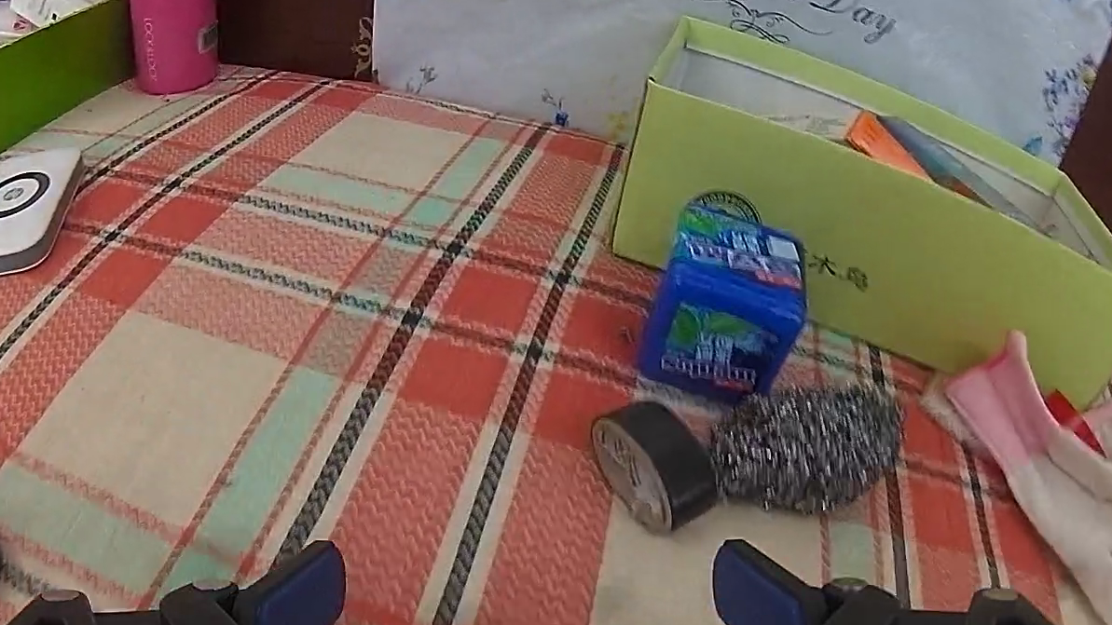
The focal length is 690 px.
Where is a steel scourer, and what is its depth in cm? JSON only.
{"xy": [806, 445], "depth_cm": 21.8}
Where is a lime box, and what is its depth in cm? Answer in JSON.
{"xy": [862, 258], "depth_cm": 27.9}
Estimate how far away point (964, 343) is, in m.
0.287
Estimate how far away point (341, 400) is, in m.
0.240
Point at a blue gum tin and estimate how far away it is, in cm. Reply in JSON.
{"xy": [728, 324], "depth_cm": 23.9}
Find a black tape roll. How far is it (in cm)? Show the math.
Location: (652, 463)
Opposite edges: (619, 408), (693, 519)
Size in the image = sqrt((693 - 619)**2 + (519 - 408)**2) = 133 px
Real size ~ 4.3 cm
Depth = focal length * real size / size in the image = 690 * 4.3 / 133 = 22.3 cm
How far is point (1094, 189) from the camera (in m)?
0.358
